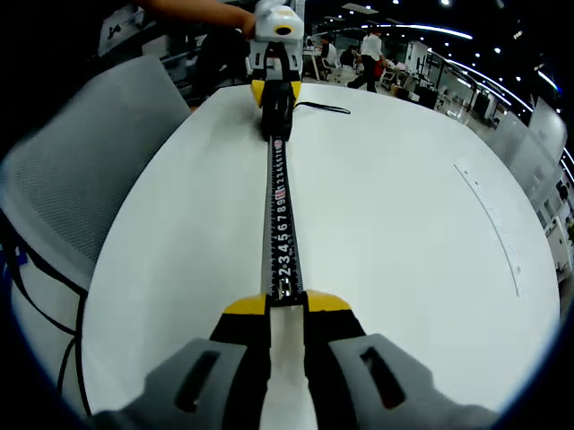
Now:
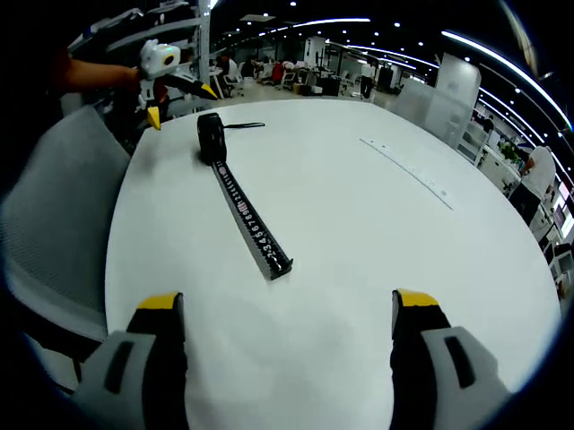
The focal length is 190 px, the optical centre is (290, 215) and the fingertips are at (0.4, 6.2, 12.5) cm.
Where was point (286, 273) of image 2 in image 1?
[287, 306]
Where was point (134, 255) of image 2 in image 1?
[145, 216]
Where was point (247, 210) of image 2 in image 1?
[283, 199]
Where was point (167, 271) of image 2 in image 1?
[166, 246]
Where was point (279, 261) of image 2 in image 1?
[290, 285]
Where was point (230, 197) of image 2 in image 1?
[273, 178]
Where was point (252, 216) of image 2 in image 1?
[286, 209]
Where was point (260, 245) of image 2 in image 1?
[276, 254]
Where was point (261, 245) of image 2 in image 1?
[278, 253]
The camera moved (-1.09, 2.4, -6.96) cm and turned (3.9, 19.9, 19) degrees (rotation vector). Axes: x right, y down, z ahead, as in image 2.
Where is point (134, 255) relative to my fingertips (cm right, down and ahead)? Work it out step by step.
In image 1: (145, 216)
Lens distortion: noticeable, but triangulation still works here
Without the rotation = (145, 216) rotated by (-3.9, -19.9, -19) degrees = (9, 317)
Parallax in x = 9 - 134 = -125 px
Pixels from centre = 9 - 290 = -281 px
Depth = (focal length · move right - pixels from centre · move ahead) / parallax = (190 · (-1.09) - (-281) · (-6.96)) / (-125) = (-207.1 - 1955.76) / (-125) = -2162.86 / (-125) = 17.3 cm
Right of the camera ≈ -19.5 cm
Down from the camera ≈ 5.1 cm
Offset = (right, down, depth) - fingertips = (-19.5, 5.1, 17.3) - (0.4, 6.2, 12.5) = (-19.9, -1.1, 4.8) cm
Between the fingers? no
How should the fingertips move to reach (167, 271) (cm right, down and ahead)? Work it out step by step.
In image 1: (166, 246)
Lens distortion: noticeable, but triangulation still works here
Without the rotation = (166, 246) rotated by (-3.9, -19.9, -19) degrees = (64, 342)
Parallax in x = 64 - 167 = -103 px
Pixels from centre = 64 - 290 = -226 px
Depth = (focal length · move right - pixels from centre · move ahead) / parallax = (190 · (-1.09) - (-226) · (-6.96)) / (-103) = (-207.1 - 1572.96) / (-103) = -1780.06 / (-103) = 17.3 cm
Right of the camera ≈ -13.7 cm
Down from the camera ≈ 6.3 cm
Offset = (right, down, depth) - fingertips = (-13.7, 6.3, 17.3) - (0.4, 6.2, 12.5) = (-14.1, 0.1, 4.8) cm
Between the fingers? no
